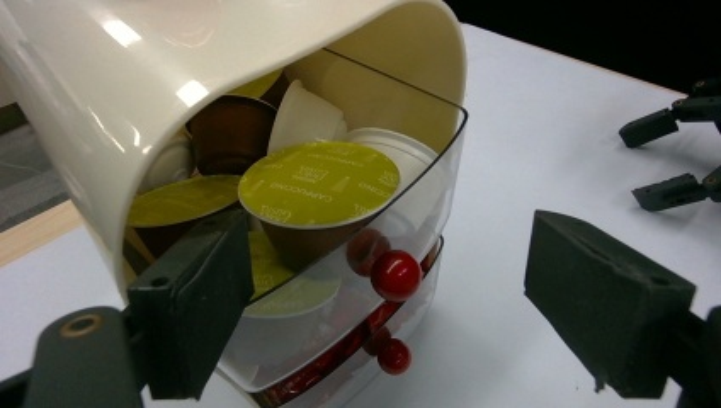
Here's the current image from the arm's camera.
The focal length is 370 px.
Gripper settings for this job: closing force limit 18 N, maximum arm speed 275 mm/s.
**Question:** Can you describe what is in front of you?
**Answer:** A glossy cream-coloured container with clear fronts and shiny round handles stands on a white table, holding capsules with green lids and some white ones. My dark gripper jaws are in the foreground, and part of another dark gripper shows at the right edge.

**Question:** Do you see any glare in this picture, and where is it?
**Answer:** Yes, bright reflections on the container's glossy top.

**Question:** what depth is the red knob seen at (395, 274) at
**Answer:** 11.6 cm

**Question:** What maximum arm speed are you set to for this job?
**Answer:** 275 mm/s.

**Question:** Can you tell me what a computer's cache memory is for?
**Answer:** It keeps frequently used data close to the processor so it can be reached faster.

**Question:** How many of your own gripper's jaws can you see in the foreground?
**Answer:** Two of my gripper's jaws are visible, one on each side.

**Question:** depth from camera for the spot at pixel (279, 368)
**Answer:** 13.4 cm

